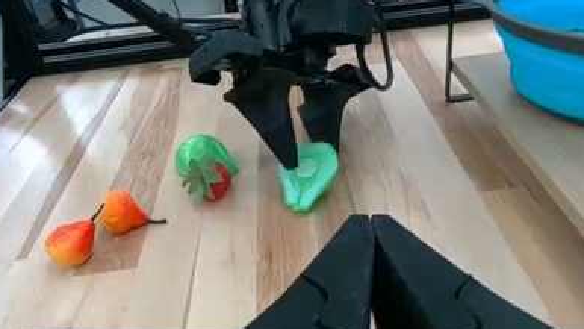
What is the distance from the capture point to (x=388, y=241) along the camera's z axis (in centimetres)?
8.9

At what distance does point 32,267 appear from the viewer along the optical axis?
38.2 centimetres

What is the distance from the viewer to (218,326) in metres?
0.31

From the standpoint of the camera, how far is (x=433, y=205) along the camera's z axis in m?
0.38

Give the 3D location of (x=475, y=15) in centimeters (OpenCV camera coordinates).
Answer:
(26.6, -21.4, 68.8)

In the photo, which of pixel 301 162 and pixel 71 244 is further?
pixel 301 162

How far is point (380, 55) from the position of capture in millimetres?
632

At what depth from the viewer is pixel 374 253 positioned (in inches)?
3.36

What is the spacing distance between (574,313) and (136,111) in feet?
1.57

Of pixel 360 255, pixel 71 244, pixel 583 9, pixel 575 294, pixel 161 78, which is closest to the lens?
pixel 360 255

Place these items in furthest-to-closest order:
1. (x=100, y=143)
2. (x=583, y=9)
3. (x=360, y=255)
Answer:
(x=100, y=143), (x=583, y=9), (x=360, y=255)

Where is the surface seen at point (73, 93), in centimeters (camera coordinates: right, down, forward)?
(-27.8, -9.1, 64.7)

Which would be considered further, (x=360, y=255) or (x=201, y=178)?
(x=201, y=178)

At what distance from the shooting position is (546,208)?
14.10 inches

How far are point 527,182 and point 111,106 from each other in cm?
46.4

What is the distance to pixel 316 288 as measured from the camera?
71 mm

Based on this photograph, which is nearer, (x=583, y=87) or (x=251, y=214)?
(x=583, y=87)

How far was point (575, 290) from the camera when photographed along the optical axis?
296 mm

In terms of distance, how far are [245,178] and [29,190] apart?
203 mm

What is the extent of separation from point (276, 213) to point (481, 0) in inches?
9.12

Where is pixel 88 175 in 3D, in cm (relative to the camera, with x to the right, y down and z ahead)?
(-19.1, 1.0, 47.9)

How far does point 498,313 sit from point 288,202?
0.33m

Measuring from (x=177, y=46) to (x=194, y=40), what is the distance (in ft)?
0.08
